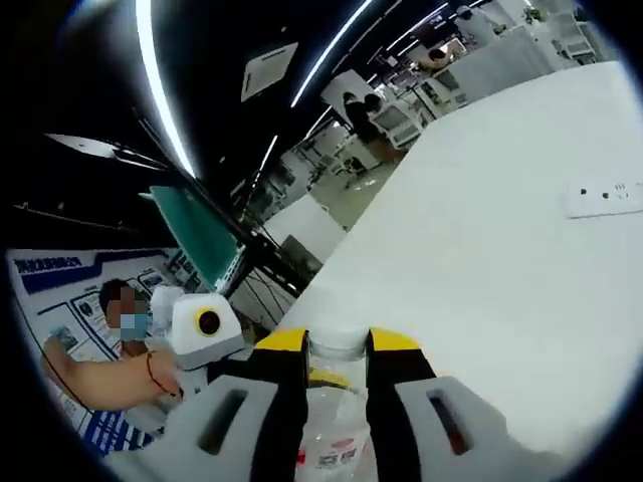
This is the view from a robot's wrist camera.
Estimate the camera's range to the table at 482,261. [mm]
182 mm.
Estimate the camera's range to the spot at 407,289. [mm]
242 mm.
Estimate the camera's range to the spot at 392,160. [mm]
3219 mm.
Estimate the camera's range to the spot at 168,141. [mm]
1903 mm.
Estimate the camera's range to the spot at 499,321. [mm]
125 mm.
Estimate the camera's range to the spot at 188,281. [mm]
4004 mm.
